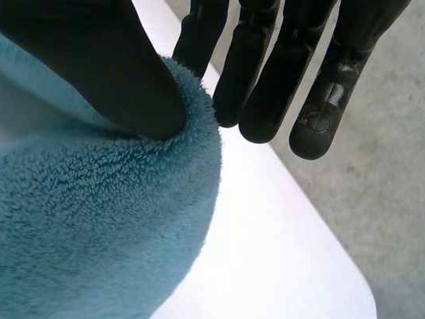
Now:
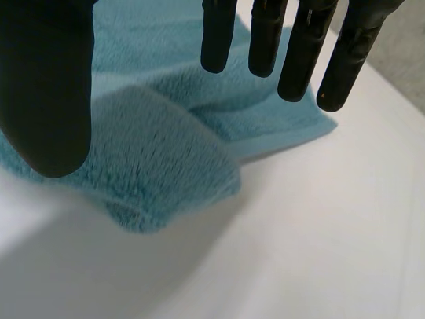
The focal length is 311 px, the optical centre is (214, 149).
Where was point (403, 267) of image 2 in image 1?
out of view
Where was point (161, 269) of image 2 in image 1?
out of view
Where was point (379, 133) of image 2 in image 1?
[301, 267]
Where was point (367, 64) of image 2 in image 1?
[297, 184]
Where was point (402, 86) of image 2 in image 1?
[325, 212]
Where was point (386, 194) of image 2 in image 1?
out of view
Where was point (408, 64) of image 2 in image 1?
[332, 193]
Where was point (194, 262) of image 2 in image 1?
out of view
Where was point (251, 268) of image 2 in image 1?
out of view
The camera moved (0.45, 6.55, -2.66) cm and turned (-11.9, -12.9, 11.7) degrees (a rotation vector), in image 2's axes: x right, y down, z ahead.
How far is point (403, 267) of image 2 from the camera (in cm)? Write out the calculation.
Match in image 1: out of view, so can't triangulate
Estimated depth ≈ 29.3 cm
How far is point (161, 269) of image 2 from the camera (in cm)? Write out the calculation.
Match in image 1: out of view, so can't triangulate
Estimated depth ≈ 18.6 cm
